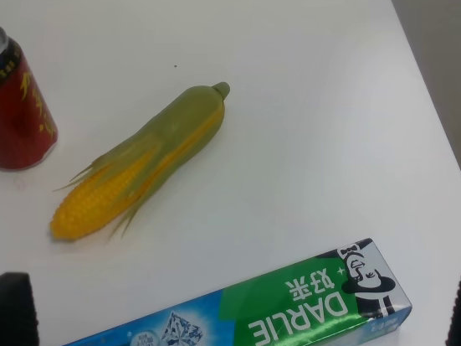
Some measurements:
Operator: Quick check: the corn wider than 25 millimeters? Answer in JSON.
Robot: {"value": true}
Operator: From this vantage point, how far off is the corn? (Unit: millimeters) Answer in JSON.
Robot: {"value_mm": 419}
